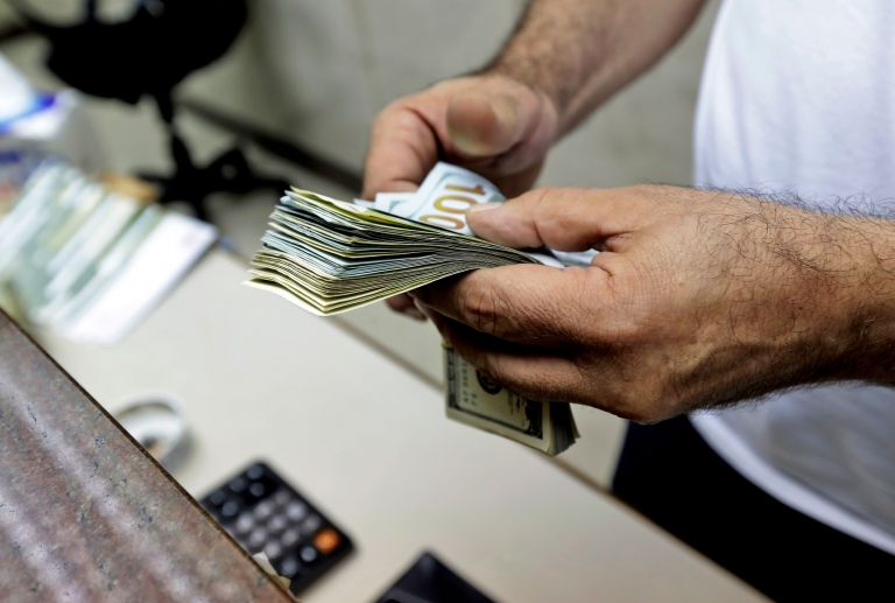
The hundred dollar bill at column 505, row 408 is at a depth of 481 millimetres.
